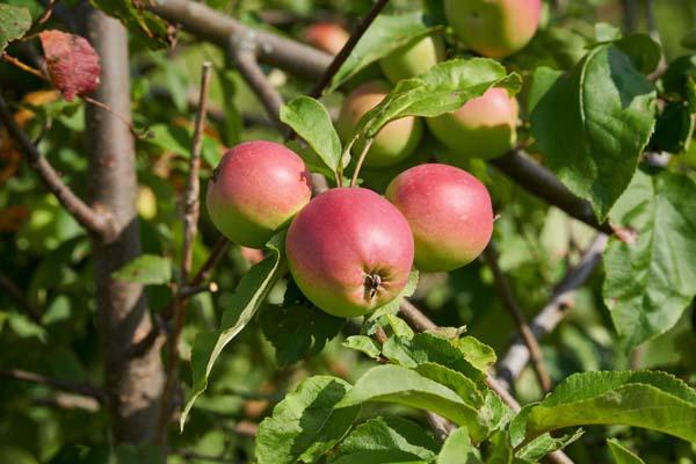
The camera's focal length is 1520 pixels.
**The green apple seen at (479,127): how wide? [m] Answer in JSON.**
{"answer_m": 0.049}

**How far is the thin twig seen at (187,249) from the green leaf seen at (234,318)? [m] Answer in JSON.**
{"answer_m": 0.155}

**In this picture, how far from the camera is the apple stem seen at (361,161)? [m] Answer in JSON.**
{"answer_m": 0.777}

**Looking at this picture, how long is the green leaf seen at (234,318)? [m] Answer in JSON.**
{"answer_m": 0.106}

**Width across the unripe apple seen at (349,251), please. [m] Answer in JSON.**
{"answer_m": 0.060}

